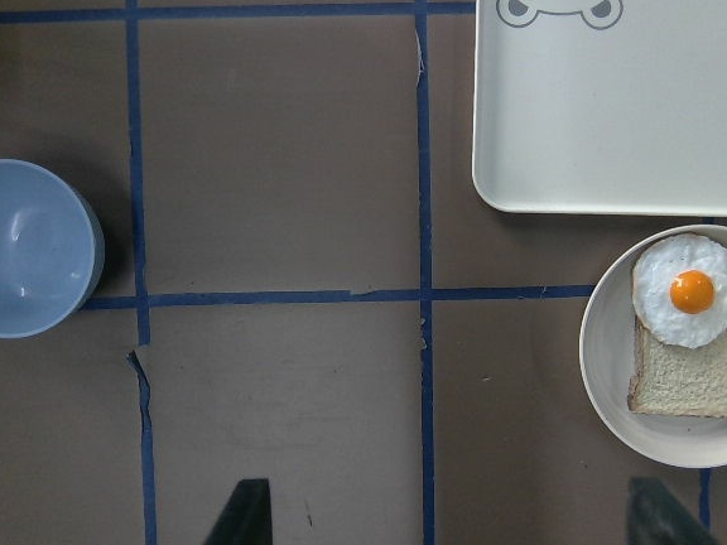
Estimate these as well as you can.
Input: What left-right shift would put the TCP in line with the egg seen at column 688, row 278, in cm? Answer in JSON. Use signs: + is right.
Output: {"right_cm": 22}
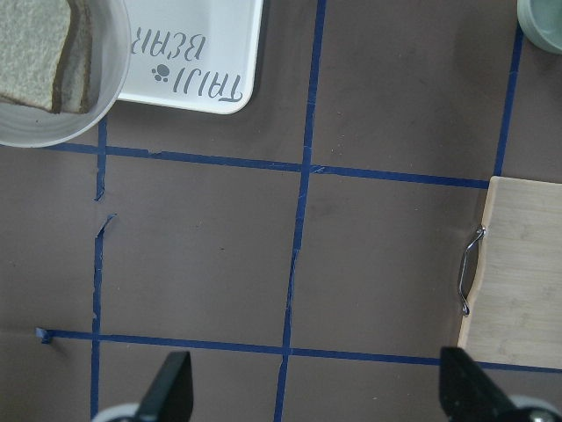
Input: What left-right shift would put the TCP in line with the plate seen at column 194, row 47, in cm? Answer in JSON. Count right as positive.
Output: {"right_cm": -11}
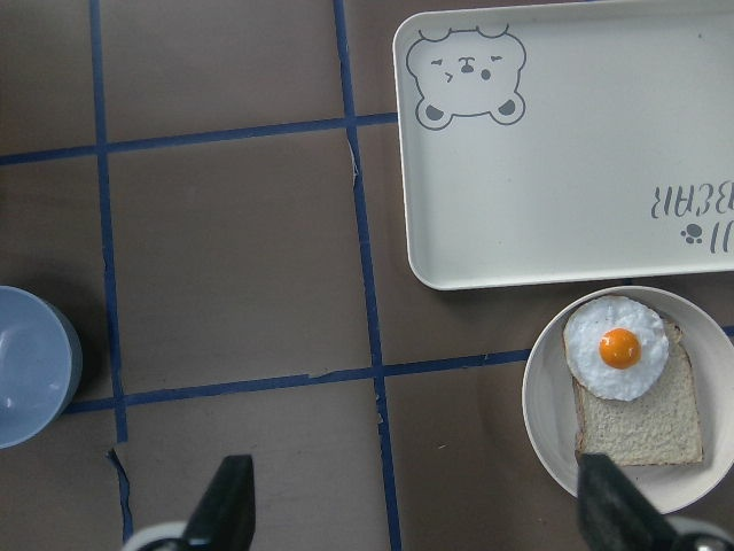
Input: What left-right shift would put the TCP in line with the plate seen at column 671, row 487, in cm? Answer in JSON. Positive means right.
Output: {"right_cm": 25}
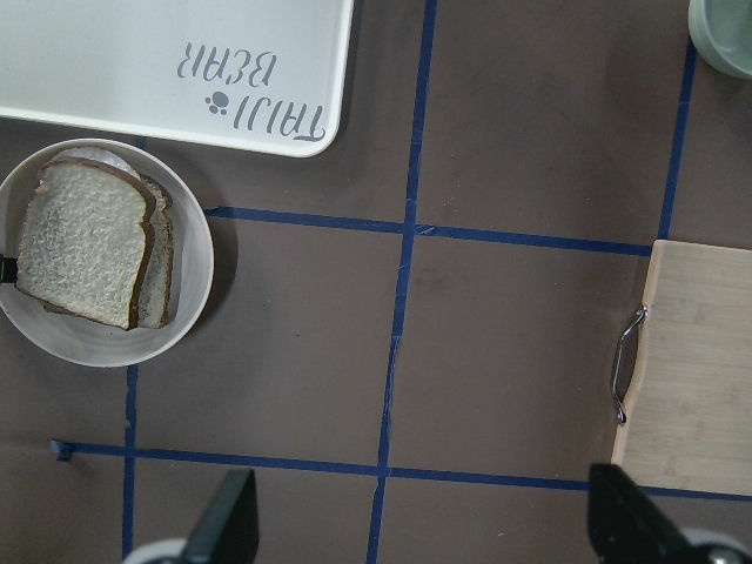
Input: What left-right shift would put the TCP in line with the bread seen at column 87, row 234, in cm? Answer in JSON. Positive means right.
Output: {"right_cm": -25}
